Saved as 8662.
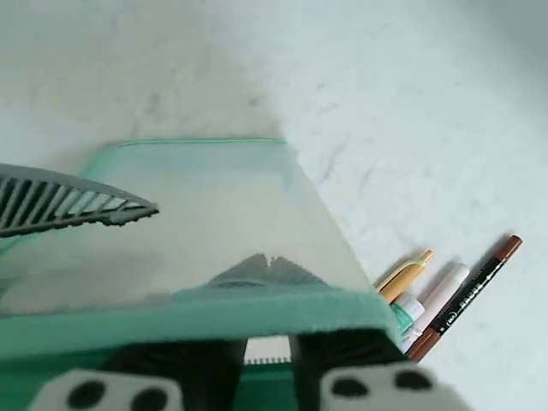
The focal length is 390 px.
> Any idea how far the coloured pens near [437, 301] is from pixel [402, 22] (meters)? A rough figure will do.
approx. 0.19 m
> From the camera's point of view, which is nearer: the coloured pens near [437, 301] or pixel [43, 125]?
pixel [43, 125]
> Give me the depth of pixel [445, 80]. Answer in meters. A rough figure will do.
approx. 0.24 m
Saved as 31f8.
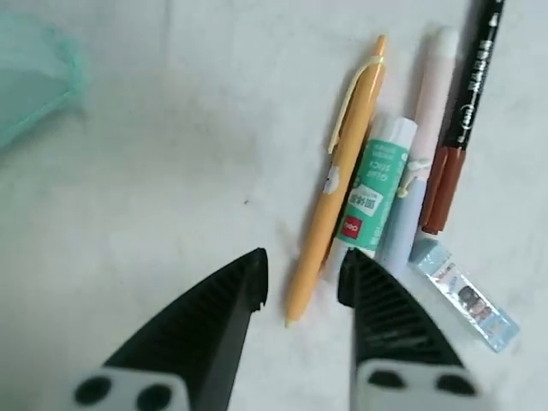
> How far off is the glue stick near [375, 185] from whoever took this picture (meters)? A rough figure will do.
approx. 0.20 m
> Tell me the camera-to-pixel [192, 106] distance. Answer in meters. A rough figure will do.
approx. 0.20 m
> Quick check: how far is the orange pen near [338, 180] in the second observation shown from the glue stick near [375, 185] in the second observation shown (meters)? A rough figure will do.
approx. 0.02 m
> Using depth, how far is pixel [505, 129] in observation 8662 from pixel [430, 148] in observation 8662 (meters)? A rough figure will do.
approx. 0.05 m
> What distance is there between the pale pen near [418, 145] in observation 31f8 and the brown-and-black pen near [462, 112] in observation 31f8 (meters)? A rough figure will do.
approx. 0.03 m
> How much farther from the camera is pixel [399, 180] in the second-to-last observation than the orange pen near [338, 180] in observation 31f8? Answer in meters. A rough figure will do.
0.05 m
